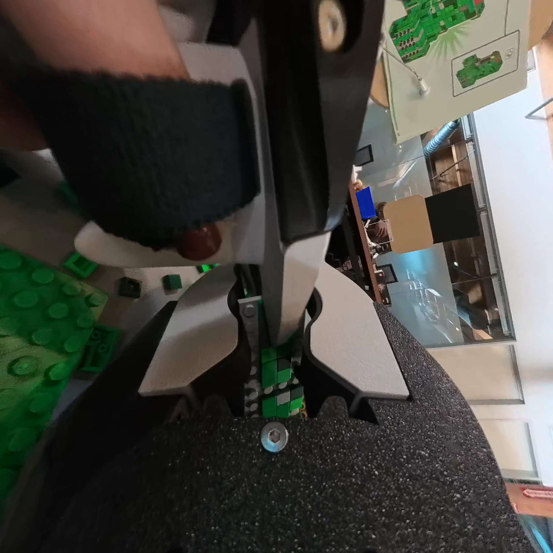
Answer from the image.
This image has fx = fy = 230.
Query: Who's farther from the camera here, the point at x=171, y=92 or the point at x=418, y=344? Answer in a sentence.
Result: Seen from the camera, of the point at x=171, y=92 and the point at x=418, y=344 the further one is the point at x=418, y=344.
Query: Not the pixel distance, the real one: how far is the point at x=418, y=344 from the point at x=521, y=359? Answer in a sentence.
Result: The real-world distance between the point at x=418, y=344 and the point at x=521, y=359 is approximately 4720 mm.
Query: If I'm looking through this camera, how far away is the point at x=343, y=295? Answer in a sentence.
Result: Measured from the camera, the point at x=343, y=295 is 97 mm away.
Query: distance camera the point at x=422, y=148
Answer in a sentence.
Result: The point at x=422, y=148 has a depth from the camera of 3222 mm.
